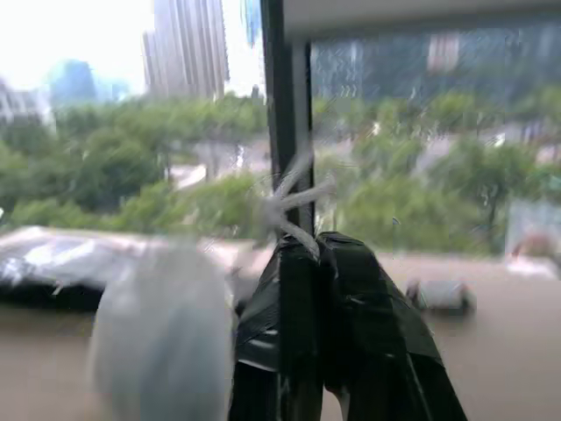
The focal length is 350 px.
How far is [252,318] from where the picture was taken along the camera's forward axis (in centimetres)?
6.4

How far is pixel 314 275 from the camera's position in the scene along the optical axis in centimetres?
7.5

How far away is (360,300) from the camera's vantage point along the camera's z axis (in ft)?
0.208

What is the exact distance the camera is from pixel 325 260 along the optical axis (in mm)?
78

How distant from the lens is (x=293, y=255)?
0.078 m

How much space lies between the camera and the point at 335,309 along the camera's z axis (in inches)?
2.63

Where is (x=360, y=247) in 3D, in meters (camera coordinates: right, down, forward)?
(0.019, 0.008, 0.078)

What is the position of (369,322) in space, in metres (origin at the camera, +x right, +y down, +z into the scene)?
(0.016, 0.019, 0.060)

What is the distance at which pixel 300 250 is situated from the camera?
81 mm

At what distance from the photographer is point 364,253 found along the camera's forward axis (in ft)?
0.246

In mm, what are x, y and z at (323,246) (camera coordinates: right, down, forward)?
(11, 9, 81)

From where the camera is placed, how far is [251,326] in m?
0.062
